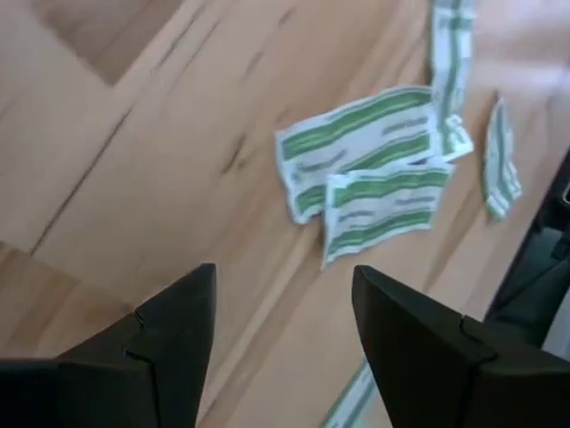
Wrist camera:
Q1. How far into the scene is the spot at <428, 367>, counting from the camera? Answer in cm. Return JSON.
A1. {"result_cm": 6.9}

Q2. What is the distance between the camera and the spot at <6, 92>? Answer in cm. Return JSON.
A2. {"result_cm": 6.2}

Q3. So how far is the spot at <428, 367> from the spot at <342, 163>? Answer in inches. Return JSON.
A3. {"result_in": 3.0}

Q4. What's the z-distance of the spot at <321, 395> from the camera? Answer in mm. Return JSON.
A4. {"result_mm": 168}

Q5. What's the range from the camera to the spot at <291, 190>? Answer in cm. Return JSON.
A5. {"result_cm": 11.8}

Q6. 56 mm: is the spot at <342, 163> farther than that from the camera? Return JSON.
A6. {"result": true}

